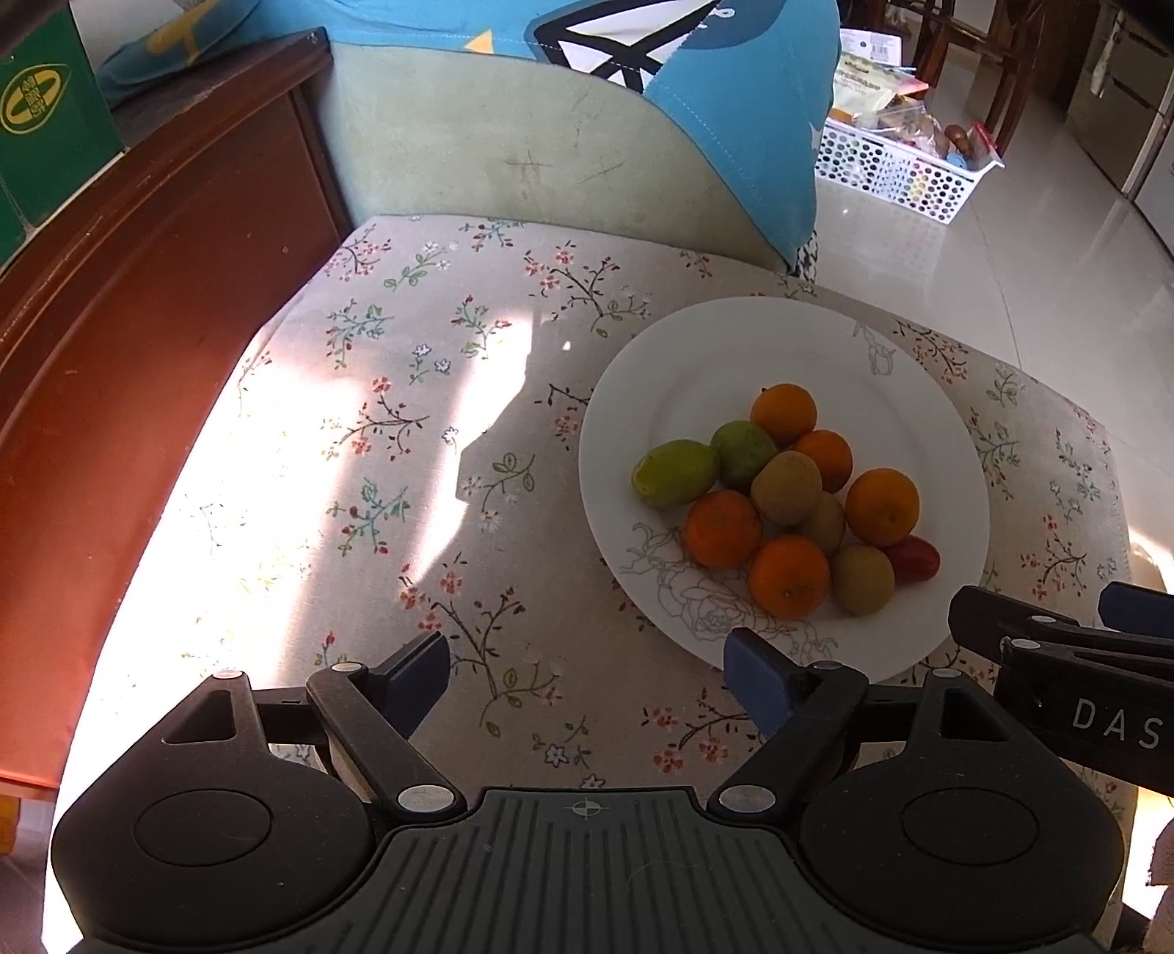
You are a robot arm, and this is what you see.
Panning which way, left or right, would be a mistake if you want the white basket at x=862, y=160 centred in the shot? Left
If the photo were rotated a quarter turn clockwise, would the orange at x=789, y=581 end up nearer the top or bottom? Bottom
